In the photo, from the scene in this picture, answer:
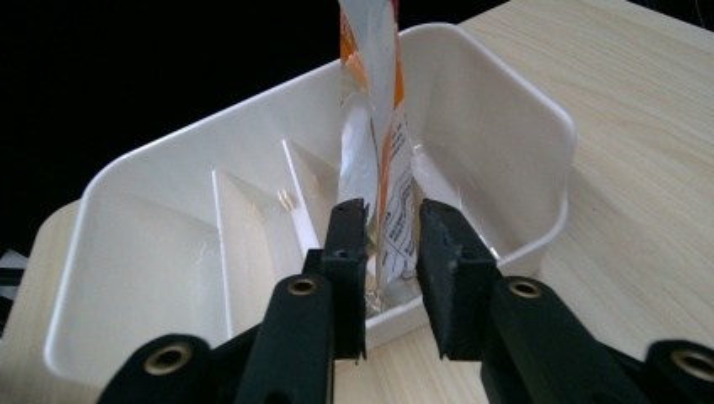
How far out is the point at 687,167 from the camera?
0.719 ft

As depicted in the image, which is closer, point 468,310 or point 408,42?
point 468,310

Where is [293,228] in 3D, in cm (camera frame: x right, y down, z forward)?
(-4.6, 1.9, 26.9)

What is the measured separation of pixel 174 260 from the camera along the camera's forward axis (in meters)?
0.250

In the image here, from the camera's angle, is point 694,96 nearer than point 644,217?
No

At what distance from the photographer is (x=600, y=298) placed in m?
0.188

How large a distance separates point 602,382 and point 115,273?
22.1cm

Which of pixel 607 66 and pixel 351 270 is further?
pixel 607 66

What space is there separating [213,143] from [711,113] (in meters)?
0.323

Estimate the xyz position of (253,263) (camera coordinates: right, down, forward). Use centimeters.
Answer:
(-6.3, 3.8, 22.3)

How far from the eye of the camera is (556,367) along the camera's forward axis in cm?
5.1

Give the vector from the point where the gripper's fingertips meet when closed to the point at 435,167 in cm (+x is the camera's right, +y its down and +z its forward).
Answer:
(5.0, -3.2, 16.1)

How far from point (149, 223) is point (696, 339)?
0.998 ft

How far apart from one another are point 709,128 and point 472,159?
14.7 centimetres

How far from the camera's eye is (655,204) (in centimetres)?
21.1

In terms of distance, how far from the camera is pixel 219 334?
0.233 m

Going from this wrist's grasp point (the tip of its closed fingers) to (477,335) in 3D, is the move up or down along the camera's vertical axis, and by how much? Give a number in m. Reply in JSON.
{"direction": "down", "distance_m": 0.022}

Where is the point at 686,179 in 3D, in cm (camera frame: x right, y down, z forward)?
(19.5, -1.3, 21.5)

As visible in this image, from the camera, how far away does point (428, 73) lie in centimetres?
24.3

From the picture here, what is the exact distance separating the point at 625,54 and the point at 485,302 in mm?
321

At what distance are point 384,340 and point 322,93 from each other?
15.2 cm

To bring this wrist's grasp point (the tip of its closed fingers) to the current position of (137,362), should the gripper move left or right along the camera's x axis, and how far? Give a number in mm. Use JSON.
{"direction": "left", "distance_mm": 42}

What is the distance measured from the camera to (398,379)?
19.1 cm

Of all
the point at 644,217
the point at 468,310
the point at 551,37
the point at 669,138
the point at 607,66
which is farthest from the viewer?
the point at 551,37

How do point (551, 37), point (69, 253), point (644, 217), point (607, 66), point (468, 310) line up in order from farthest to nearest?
point (551, 37)
point (607, 66)
point (644, 217)
point (69, 253)
point (468, 310)

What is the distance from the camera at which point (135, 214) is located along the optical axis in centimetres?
23.0

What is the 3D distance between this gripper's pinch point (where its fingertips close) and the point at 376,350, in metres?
0.119
